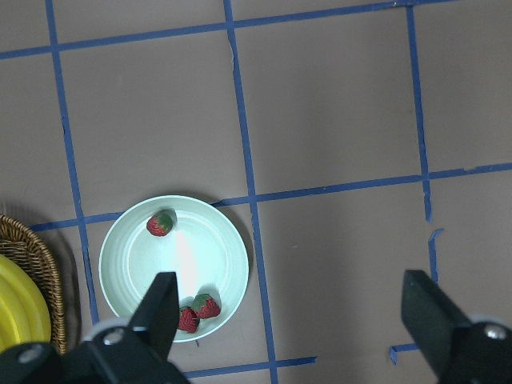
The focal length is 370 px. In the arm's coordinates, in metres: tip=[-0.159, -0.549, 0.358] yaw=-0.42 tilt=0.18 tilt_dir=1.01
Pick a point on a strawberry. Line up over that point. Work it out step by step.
Strawberry: pixel (205, 306)
Where the gripper would land: (270, 211)
Gap right in the picture ≈ -0.087 m
Gap up in the picture ≈ -0.121 m
Picture right, in the arm's axes = (cos(yaw), sin(yaw)) = (cos(-0.42), sin(-0.42)) = (0.913, -0.408)
Picture up, in the arm's axes = (-sin(yaw), cos(yaw)) = (0.408, 0.913)
Move = gap right · picture right + gap up · picture up = -0.087 · (0.913, -0.408) + (-0.121) · (0.408, 0.913) = (-0.129, -0.075) m
Target = tip + move = (-0.159, -0.549) + (-0.129, -0.075) = (-0.288, -0.624) m
Distance to move = √((-0.129)² + (-0.075)²) = 0.149 m
Already lined up (within 0.02 m)? 0.149 ≥ 0.02, so no
